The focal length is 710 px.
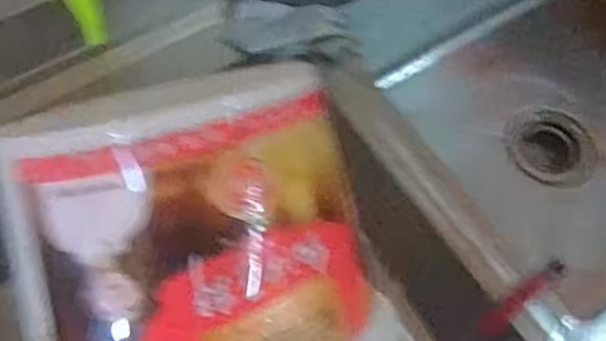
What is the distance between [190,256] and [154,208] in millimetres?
31

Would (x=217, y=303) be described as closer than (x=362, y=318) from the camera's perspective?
Yes

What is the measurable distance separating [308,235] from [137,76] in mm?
368

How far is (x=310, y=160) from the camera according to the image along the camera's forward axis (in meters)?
0.399

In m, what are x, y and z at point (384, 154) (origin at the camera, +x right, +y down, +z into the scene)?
(0.080, -0.016, 0.686)

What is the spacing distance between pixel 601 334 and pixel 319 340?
0.338 m

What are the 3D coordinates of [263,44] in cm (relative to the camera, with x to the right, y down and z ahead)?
(-4.0, -12.8, 71.8)

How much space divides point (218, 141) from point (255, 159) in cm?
2.3

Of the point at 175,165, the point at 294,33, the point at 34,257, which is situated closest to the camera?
the point at 175,165

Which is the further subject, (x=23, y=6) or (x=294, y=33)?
(x=294, y=33)

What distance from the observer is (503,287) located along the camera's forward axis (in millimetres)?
617

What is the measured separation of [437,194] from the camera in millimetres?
664

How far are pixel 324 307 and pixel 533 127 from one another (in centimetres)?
63.5

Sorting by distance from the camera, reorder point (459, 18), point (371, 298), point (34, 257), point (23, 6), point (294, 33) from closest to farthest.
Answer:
1. point (34, 257)
2. point (371, 298)
3. point (23, 6)
4. point (294, 33)
5. point (459, 18)

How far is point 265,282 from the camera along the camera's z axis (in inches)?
15.04

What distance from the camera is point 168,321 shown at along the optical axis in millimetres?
371

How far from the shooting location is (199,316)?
0.371 m

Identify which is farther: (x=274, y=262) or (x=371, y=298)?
(x=371, y=298)

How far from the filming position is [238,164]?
0.373m

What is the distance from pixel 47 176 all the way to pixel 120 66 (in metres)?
0.353

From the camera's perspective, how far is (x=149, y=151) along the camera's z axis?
35.8cm

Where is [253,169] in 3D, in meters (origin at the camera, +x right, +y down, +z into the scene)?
(-0.026, -0.001, 0.378)

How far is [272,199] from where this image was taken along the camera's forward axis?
15.18 inches
